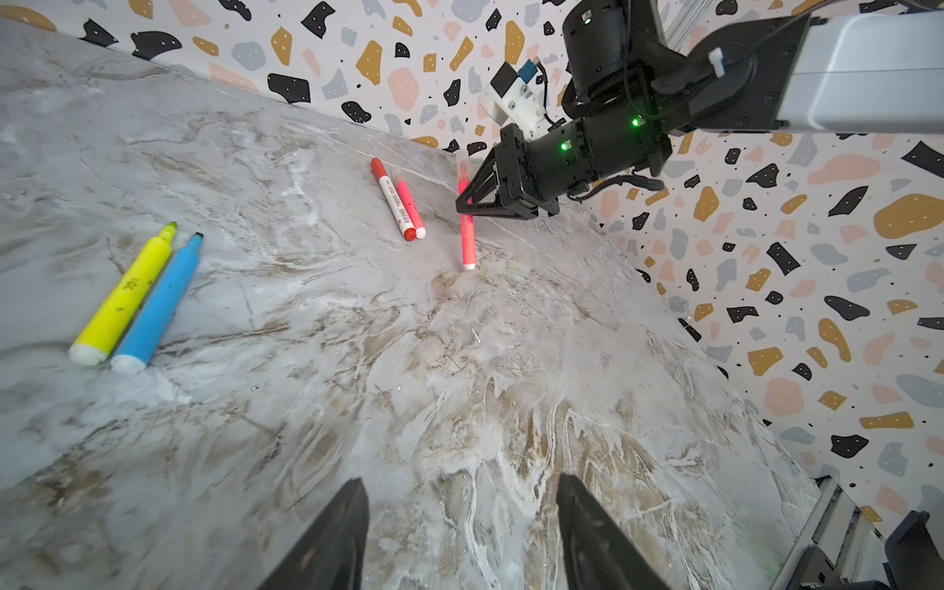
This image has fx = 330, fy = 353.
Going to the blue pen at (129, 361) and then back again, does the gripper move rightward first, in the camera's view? No.
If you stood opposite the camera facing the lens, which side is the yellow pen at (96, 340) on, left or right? Right.
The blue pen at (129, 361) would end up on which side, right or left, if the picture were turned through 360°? Left.
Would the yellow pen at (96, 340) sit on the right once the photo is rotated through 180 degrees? Yes.
